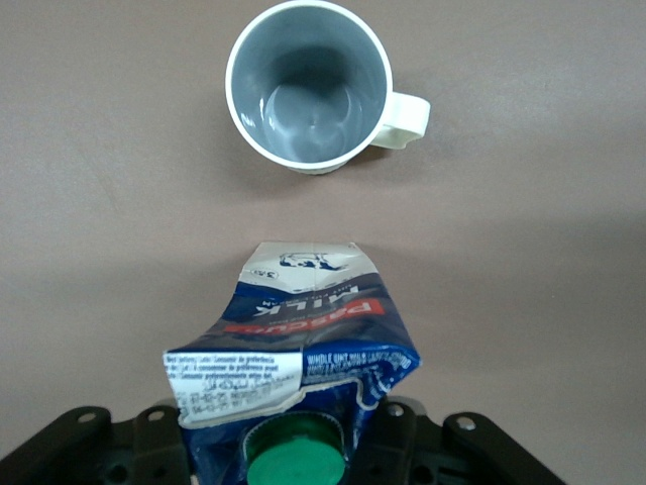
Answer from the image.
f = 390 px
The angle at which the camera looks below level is 84°.
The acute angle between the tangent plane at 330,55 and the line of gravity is 5°.
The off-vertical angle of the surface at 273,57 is 2°.
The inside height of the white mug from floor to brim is 9.0 cm.
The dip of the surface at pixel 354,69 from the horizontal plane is 85°.
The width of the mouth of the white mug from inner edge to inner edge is 7.6 cm.
